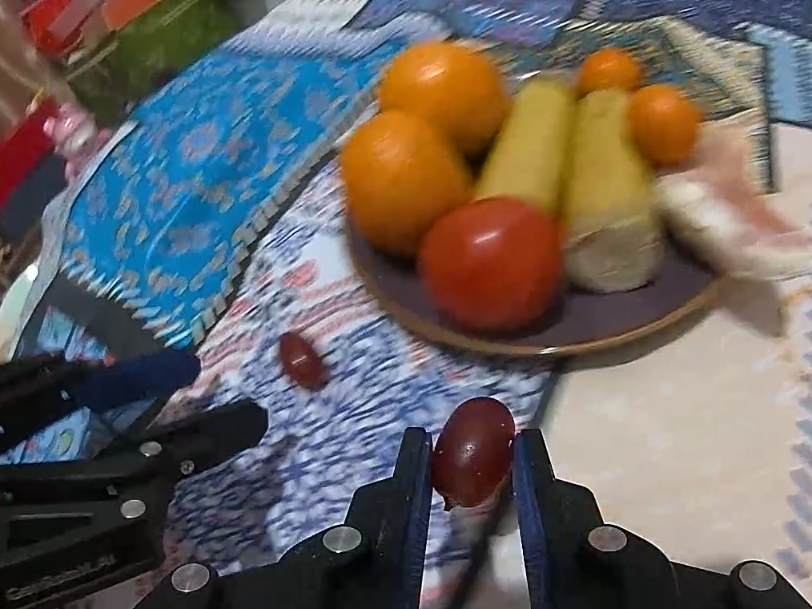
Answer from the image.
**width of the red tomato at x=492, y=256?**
5.0 cm

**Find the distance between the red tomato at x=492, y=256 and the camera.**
15.9 cm

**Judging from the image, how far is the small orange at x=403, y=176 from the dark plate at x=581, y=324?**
8.6 cm

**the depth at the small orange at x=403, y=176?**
17.9 cm

